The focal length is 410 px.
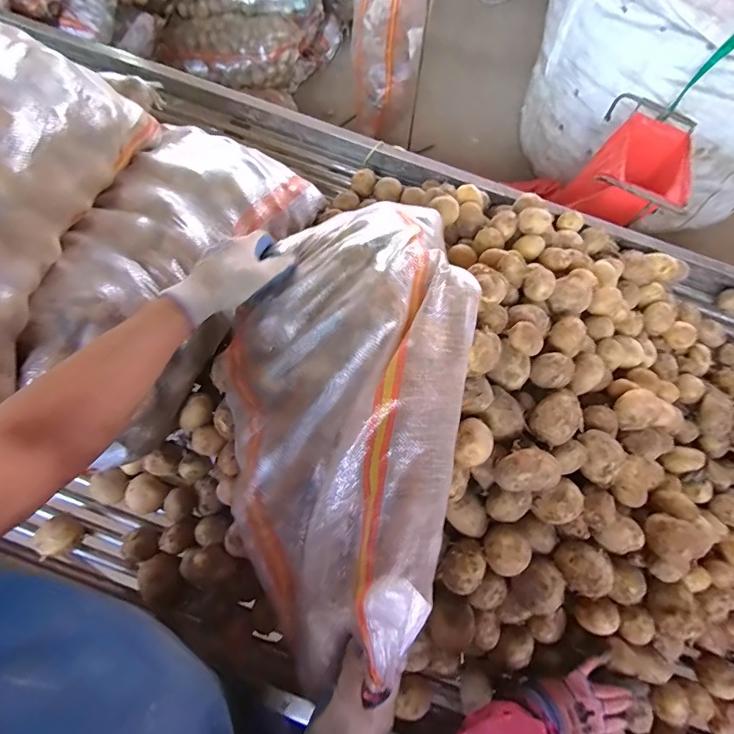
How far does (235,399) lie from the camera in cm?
55.9

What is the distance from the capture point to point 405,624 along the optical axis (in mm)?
419

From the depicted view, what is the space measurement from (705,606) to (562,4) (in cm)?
193.5

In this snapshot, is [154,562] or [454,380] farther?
[154,562]

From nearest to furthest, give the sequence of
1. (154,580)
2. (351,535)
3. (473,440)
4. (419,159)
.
1. (351,535)
2. (473,440)
3. (154,580)
4. (419,159)

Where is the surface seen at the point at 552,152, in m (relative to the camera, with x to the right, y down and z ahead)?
(0.768, -0.891, 1.691)

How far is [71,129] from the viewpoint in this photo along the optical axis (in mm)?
489

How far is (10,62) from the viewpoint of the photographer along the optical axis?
17.83 inches

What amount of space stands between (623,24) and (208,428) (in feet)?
5.923

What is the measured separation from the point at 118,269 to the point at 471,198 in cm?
63.5

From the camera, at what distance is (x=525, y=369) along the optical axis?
60.4 cm

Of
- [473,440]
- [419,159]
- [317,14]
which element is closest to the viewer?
[473,440]

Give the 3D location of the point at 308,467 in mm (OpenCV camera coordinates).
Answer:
(-75, 128, 520)

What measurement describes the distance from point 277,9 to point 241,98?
1192mm

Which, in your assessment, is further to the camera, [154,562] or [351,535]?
[154,562]

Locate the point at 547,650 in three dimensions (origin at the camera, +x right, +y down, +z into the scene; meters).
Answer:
(0.268, 0.420, 0.603)

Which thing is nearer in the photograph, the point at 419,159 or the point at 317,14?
the point at 419,159

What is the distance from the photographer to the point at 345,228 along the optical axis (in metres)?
0.556

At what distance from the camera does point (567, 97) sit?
1.554m

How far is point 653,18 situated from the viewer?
1.292 meters

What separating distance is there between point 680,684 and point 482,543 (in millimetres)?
381

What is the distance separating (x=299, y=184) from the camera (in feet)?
2.549

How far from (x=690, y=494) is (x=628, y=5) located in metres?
1.574
